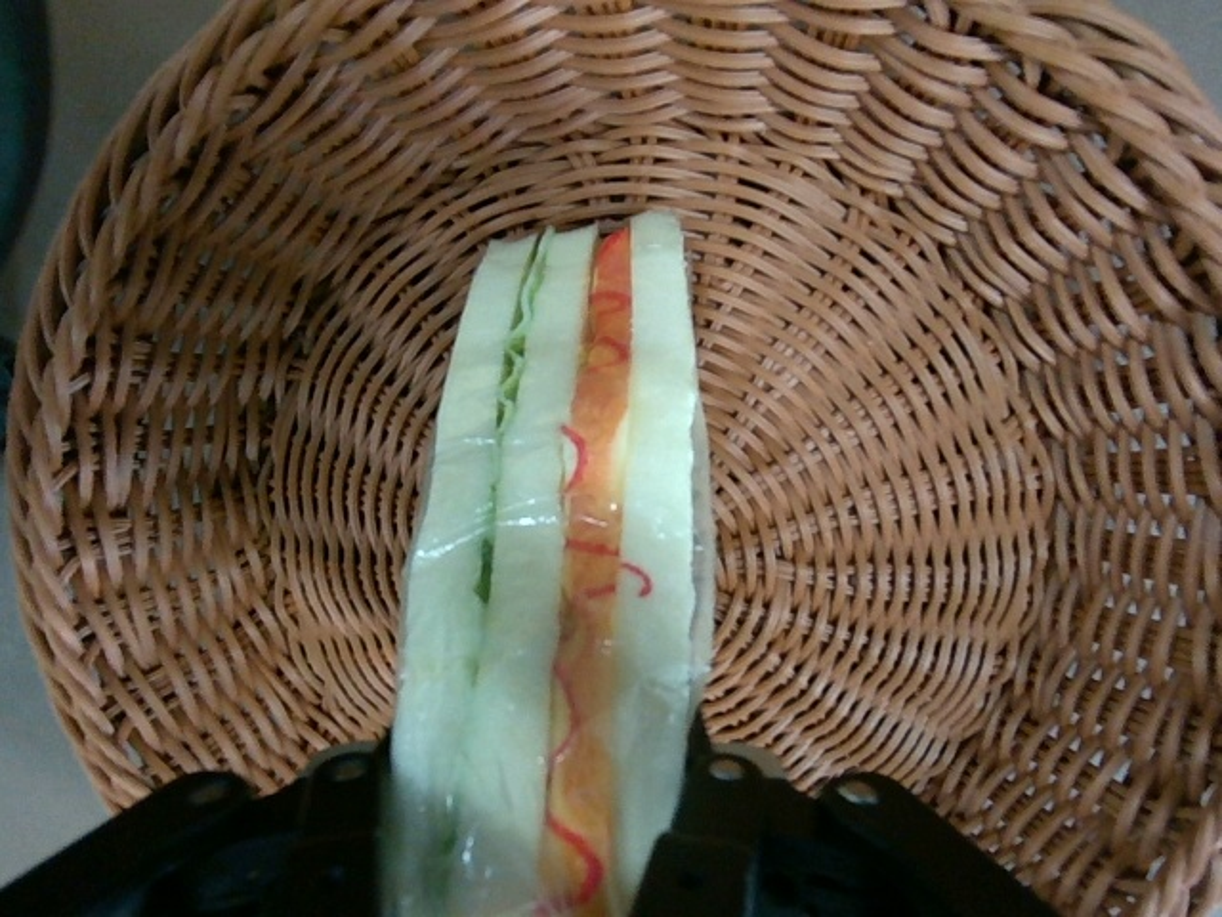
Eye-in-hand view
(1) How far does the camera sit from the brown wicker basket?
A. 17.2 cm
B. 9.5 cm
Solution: A. 17.2 cm
